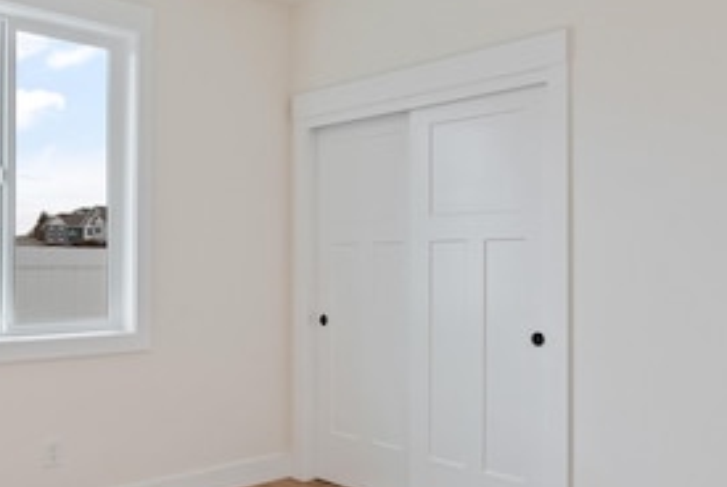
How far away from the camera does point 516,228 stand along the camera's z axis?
343 cm

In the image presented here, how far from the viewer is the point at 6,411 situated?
3.11 meters

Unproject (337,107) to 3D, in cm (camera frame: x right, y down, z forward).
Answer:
(-16, -71, 412)

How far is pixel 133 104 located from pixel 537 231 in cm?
198

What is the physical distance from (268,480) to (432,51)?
7.84 ft

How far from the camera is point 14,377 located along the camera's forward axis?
315 centimetres

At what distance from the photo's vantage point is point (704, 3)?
2.94 m

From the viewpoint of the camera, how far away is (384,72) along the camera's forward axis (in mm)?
3910

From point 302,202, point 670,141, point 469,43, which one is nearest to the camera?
point 670,141

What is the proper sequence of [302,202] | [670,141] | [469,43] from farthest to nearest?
[302,202], [469,43], [670,141]

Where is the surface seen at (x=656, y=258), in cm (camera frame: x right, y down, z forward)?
(106, 6, 301)

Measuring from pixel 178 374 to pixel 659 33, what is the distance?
8.45 feet

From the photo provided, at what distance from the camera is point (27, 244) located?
332 cm

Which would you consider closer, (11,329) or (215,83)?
(11,329)

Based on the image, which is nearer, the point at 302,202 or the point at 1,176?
the point at 1,176

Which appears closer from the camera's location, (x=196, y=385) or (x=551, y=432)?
(x=551, y=432)

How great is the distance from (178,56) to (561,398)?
2411 mm

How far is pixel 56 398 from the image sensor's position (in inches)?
130

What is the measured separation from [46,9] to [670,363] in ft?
9.60

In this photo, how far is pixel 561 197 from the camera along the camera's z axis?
3246 mm

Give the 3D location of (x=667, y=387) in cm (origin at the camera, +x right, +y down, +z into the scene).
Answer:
(109, 53, 297)

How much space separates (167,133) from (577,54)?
1.91 metres

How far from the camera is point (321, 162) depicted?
14.1 feet
